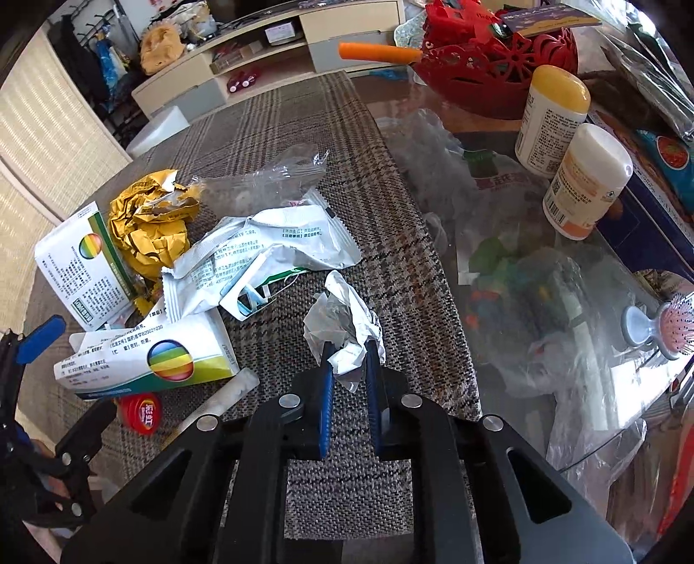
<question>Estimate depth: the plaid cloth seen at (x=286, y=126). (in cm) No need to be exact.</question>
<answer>Around 27 cm.</answer>
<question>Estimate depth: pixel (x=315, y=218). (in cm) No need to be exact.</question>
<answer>Around 16 cm.</answer>
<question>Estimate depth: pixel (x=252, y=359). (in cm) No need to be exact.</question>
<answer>Around 16 cm.</answer>
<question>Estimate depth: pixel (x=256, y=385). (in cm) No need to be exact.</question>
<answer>Around 15 cm.</answer>
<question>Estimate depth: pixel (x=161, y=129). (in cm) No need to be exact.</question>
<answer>Around 88 cm.</answer>
